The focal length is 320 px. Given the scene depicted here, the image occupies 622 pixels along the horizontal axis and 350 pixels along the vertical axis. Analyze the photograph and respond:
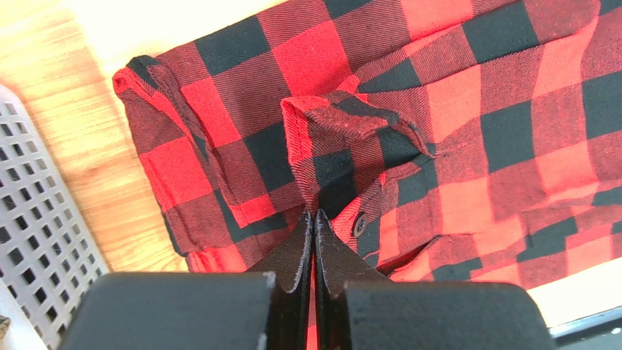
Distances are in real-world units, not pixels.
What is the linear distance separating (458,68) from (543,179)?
0.334 ft

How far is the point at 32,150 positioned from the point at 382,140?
198 millimetres

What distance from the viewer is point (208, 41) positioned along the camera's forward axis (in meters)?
0.183

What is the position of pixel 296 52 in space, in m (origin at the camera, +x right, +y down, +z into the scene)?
(-0.011, -0.075, 0.188)

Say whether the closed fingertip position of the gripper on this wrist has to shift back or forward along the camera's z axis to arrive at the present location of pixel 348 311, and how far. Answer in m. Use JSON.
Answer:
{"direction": "back", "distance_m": 0.117}

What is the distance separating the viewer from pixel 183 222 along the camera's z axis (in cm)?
20.9

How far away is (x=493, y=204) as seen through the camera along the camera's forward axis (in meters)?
0.224

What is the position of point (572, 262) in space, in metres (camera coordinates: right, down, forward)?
(0.207, 0.068, 0.252)

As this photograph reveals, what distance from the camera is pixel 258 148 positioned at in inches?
7.81

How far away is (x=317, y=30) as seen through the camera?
18.7 cm

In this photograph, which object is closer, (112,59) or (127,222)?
(112,59)

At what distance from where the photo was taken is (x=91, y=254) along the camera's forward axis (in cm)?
19.6

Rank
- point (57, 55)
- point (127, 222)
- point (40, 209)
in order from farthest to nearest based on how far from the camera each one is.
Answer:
point (127, 222) → point (57, 55) → point (40, 209)

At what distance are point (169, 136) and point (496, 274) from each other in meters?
0.263

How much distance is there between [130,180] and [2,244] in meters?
0.081

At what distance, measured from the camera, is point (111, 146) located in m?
0.199

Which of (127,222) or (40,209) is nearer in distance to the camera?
(40,209)

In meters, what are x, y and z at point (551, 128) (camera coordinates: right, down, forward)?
(0.157, -0.033, 0.207)

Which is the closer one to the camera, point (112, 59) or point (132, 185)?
point (112, 59)

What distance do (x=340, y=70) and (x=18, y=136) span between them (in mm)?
179

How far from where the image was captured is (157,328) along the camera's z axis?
0.099 ft

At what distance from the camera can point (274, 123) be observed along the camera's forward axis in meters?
0.196

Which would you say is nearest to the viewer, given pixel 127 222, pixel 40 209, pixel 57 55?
pixel 40 209

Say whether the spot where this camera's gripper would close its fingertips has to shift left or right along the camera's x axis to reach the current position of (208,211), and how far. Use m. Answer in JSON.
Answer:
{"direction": "left", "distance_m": 0.070}

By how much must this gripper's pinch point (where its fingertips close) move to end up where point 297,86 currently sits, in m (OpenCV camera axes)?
(-0.010, -0.075, 0.043)

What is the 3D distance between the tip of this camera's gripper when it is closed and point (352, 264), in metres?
0.066

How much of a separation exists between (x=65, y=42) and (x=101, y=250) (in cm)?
13.4
